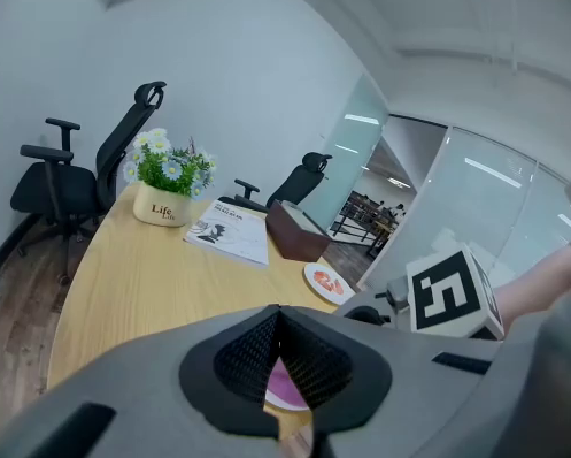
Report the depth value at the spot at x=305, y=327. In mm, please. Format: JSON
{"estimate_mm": 81}
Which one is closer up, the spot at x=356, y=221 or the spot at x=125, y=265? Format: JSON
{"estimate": "spot at x=125, y=265"}
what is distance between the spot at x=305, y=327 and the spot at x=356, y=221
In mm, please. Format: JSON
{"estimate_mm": 4121}
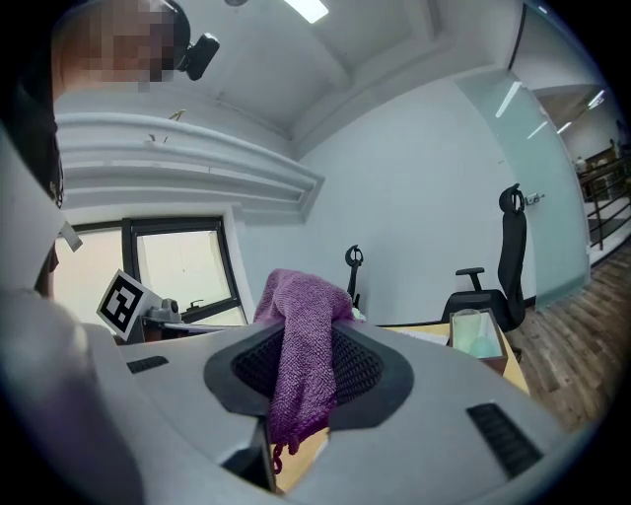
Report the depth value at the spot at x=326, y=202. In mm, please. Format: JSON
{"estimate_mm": 1872}
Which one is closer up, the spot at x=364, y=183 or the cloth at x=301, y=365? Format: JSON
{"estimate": "cloth at x=301, y=365"}
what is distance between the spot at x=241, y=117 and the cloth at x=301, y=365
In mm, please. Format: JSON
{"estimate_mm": 2635}
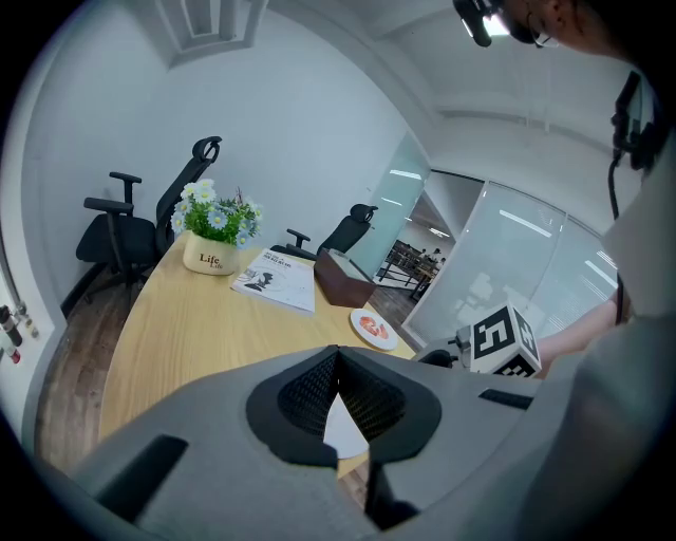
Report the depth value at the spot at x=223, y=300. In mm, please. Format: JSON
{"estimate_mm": 261}
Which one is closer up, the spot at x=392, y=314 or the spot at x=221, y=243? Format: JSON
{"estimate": "spot at x=221, y=243"}
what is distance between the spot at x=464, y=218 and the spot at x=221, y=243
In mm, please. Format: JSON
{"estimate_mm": 3583}
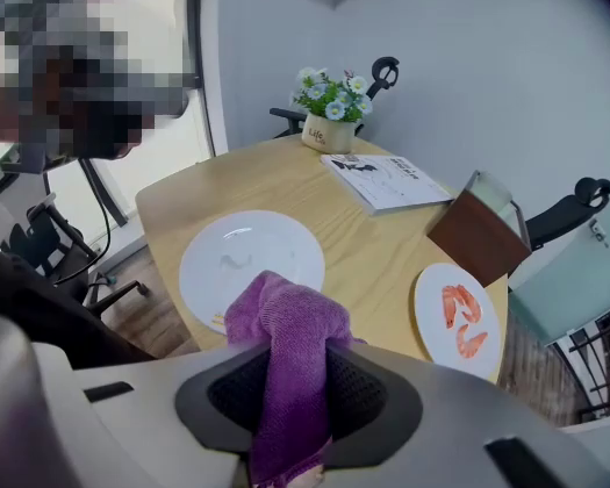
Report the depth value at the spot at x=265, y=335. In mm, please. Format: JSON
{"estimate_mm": 98}
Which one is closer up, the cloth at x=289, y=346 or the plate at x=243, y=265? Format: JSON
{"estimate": "cloth"}
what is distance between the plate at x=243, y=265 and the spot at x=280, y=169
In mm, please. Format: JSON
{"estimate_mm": 222}
